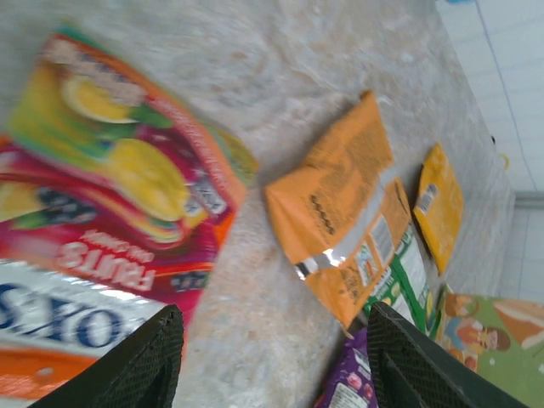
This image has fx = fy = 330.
(1) If the left and right halves of the photo were swapped, would the yellow packet at x=439, y=207 end up in the right half?
Solution: no
(2) If the photo were mistakenly rotated 180 degrees and then flipped top-to-bottom, which side of centre would the green packet at x=403, y=286 be on, left or right?
Solution: left
(3) Turned upside down, would this picture show the green packet at x=403, y=286 on the gripper's left?
Solution: yes
(4) If the image were mistakenly rotated 180 degrees, which side of centre would the yellow packet at x=439, y=207 land on, left or right?
Solution: left
